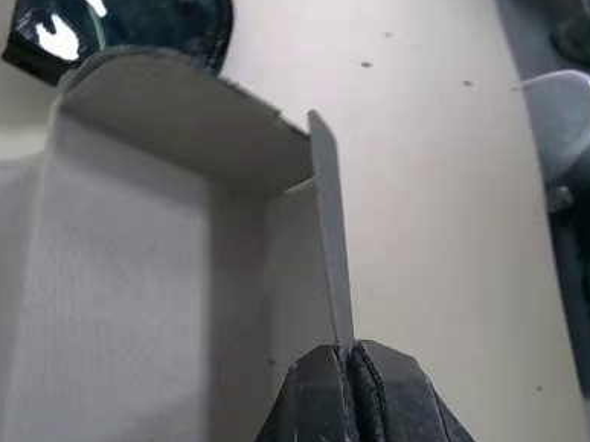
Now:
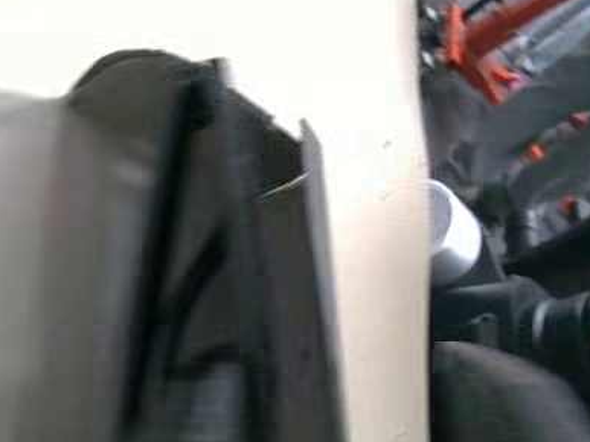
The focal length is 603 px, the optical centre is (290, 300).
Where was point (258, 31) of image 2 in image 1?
[309, 9]
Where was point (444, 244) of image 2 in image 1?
out of view
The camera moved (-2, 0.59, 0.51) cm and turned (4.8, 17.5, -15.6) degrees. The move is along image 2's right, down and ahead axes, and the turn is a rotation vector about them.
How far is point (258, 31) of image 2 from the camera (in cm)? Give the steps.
Same point in image 1: (309, 9)
Lens distortion: small
Corrected for the turn = (309, 9) rotated by (-4.8, -17.5, 15.6) degrees = (197, 55)
Parallax in x = 197 - 258 = -61 px
Pixels from centre = 197 - 290 = -93 px
Depth = (focal length * move right - pixels from centre * move ahead) / parallax = (603 * (-2) - (-93) * 0.51) / (-61) = (-1206 - (-47.43)) / (-61) = -1158.57 / (-61) = 19.0 cm
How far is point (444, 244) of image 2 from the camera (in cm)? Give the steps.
Same point in image 1: out of view, so can't triangulate
Estimated depth ≈ 39.5 cm
